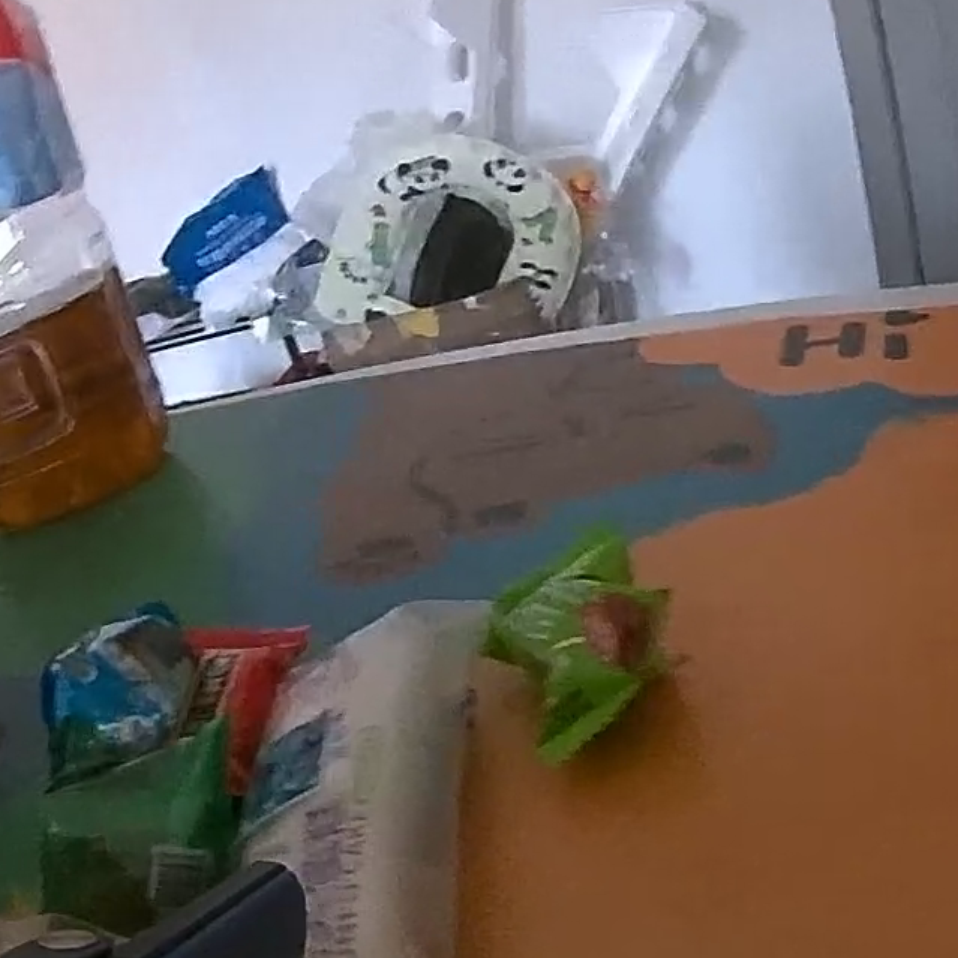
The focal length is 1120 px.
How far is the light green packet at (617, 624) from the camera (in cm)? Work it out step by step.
Actual size ≈ 3.6 cm
Edge pixels: (527, 680), (668, 594)
Apparent size = sqrt((668 - 527)^2 + (680 - 594)^2) = 165 px
Distance = focal length * actual size / apparent size = 1120 * 3.6 / 165 = 24.4 cm
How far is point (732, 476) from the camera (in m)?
0.33
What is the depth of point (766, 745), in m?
0.23
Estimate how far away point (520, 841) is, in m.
0.22
